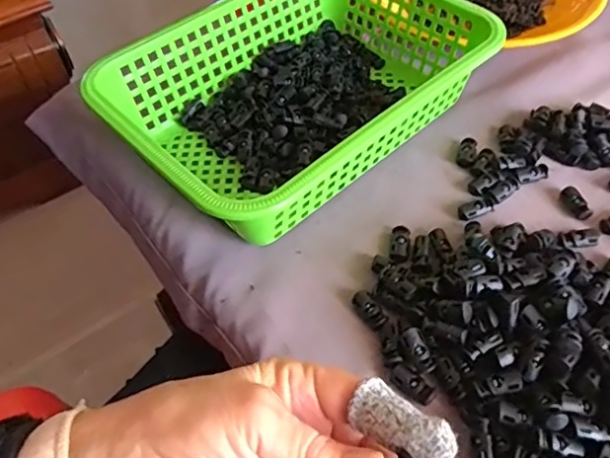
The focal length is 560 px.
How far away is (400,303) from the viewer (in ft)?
1.214

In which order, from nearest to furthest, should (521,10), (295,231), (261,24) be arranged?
(295,231) < (261,24) < (521,10)

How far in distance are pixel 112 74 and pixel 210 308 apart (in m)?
0.205

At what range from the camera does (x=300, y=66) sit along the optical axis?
0.511 meters

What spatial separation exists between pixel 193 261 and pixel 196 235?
2.1 centimetres

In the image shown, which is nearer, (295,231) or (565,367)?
(565,367)

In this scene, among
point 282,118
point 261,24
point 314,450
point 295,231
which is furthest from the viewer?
point 261,24

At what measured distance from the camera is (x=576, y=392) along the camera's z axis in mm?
320

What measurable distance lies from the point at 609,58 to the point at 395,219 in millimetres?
295

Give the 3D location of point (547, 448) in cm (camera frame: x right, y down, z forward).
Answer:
(12.8, 11.6, 30.3)

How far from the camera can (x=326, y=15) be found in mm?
566

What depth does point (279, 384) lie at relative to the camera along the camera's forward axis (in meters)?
0.249

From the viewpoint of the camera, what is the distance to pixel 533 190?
0.434m

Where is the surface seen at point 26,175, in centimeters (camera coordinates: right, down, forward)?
(-52.7, -10.3, 106.9)

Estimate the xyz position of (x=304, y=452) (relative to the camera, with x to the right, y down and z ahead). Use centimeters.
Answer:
(0.0, 8.5, 22.1)

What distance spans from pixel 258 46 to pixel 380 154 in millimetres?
176

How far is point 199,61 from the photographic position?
0.493m

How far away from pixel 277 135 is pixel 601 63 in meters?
0.324

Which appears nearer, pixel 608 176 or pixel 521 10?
pixel 608 176

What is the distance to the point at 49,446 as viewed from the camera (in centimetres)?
23.2

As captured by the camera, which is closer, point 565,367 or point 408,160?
point 565,367

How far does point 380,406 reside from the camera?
0.233 m

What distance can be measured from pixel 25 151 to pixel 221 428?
3.179ft
